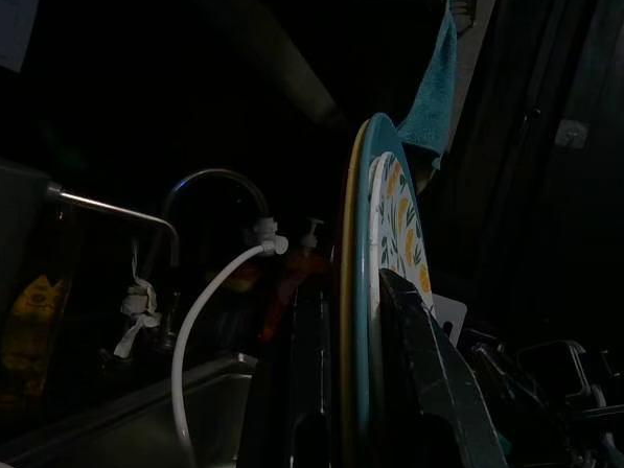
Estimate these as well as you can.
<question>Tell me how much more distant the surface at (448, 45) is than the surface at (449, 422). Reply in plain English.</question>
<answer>The range offset of the surface at (448, 45) beyond the surface at (449, 422) is 45.6 cm.</answer>
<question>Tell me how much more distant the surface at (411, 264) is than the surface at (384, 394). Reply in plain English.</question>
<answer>The range offset of the surface at (411, 264) beyond the surface at (384, 394) is 12.7 cm.</answer>
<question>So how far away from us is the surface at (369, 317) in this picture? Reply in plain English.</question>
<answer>The surface at (369, 317) is at a depth of 8.1 cm.</answer>
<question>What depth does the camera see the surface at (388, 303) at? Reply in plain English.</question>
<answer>In this image, the depth of the surface at (388, 303) is roughly 8.5 cm.</answer>
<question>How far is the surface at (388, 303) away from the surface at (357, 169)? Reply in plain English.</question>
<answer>The vector from the surface at (388, 303) to the surface at (357, 169) has a length of 3.3 cm.</answer>
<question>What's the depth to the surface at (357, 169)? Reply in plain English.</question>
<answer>From the viewpoint of this photo, the surface at (357, 169) is 10.1 cm away.</answer>
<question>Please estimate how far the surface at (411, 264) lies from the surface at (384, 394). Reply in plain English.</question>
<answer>The distance from the surface at (411, 264) to the surface at (384, 394) is 13.2 cm.</answer>
